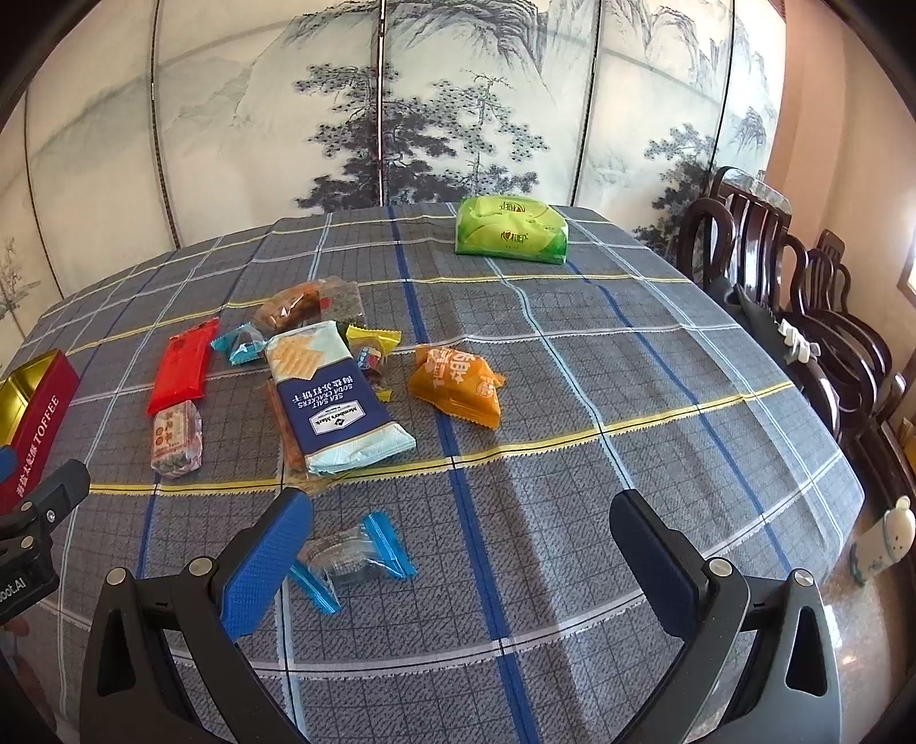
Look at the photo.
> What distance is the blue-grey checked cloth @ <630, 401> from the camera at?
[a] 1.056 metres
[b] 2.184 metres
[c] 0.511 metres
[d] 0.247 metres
[d]
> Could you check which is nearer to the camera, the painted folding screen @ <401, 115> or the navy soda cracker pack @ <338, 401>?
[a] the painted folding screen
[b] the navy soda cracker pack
[b]
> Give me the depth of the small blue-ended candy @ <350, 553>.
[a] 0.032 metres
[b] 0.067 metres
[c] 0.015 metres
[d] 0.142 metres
[d]
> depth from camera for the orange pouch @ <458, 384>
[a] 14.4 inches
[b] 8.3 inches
[b]
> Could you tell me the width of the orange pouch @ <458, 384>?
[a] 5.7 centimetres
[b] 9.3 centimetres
[a]
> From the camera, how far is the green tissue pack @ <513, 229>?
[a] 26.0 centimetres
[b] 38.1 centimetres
[b]
